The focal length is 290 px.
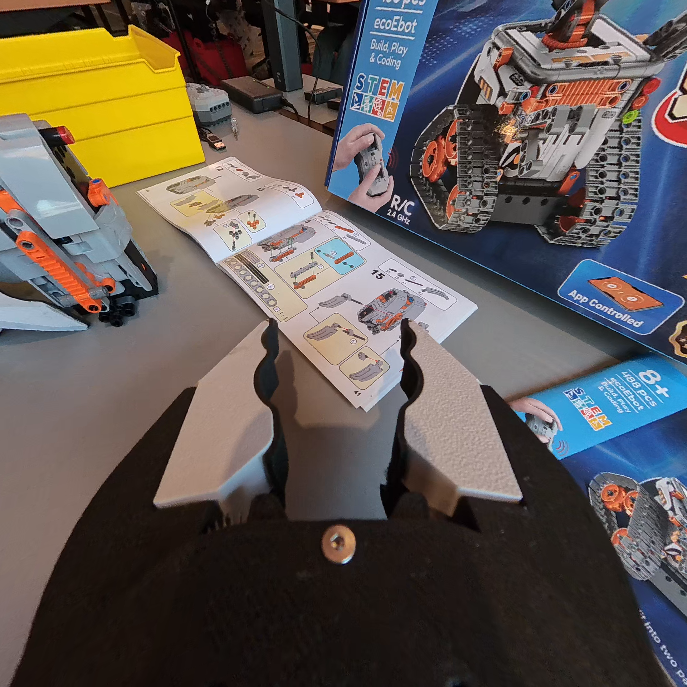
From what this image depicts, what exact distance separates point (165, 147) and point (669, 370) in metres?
0.508

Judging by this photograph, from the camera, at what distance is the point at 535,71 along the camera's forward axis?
6.50 inches

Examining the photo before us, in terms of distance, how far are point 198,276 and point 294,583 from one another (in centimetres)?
25.3

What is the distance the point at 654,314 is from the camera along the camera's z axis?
0.165 meters

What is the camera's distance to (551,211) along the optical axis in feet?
0.590

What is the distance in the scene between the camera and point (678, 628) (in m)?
0.116

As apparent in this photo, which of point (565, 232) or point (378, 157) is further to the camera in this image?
point (378, 157)

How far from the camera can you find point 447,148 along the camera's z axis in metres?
0.206

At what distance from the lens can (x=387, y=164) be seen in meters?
0.238

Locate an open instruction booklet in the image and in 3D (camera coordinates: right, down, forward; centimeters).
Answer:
(297,260), at (-3.9, -7.1, 24.6)

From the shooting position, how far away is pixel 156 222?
298 mm

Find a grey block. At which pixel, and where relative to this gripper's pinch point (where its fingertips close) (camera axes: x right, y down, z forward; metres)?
(210,102), offset (-0.194, -0.341, 0.271)

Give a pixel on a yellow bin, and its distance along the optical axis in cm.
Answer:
(104, 93), 28.0 cm

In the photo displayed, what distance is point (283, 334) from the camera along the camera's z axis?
21.0cm

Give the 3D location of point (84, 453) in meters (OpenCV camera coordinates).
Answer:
(-0.146, 0.062, 0.162)

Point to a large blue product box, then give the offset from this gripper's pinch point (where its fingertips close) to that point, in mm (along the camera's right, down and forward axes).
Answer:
[520,130], offset (111, -118, 24)

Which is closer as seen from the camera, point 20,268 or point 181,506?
point 181,506

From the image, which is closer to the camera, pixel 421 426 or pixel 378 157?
pixel 421 426

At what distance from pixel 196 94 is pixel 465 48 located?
1.385 ft

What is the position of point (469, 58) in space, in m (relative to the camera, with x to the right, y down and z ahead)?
(0.080, -0.181, 0.183)

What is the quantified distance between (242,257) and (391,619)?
0.253 metres
